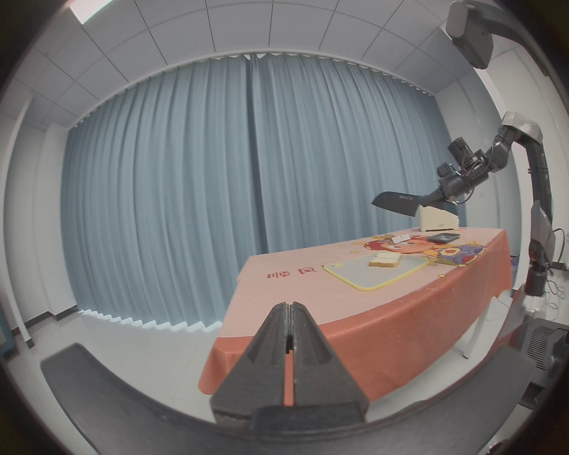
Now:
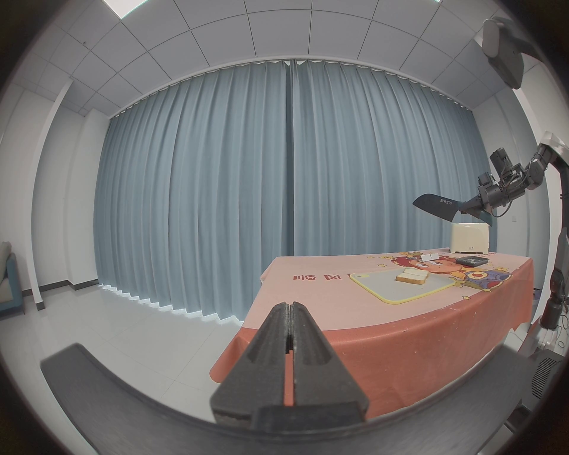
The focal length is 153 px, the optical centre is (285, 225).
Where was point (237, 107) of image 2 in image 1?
[197, 106]
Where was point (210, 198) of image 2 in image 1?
[177, 203]
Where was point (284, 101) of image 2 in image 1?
[245, 96]
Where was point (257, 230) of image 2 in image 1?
[228, 231]
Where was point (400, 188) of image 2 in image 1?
[366, 175]
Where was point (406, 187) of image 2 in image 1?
[372, 174]
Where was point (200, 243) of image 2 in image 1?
[172, 253]
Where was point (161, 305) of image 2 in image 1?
[144, 322]
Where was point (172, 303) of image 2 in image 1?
[155, 318]
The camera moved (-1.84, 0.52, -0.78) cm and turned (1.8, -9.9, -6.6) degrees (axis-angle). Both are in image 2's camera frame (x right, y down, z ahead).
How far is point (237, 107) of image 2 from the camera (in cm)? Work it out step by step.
Same point in image 1: (197, 106)
Lens distortion: too large to triangulate
Estimated depth ≈ 121.5 cm
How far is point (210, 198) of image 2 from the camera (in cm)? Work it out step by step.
Same point in image 1: (177, 203)
Lens distortion: too large to triangulate
Estimated depth ≈ 126.2 cm
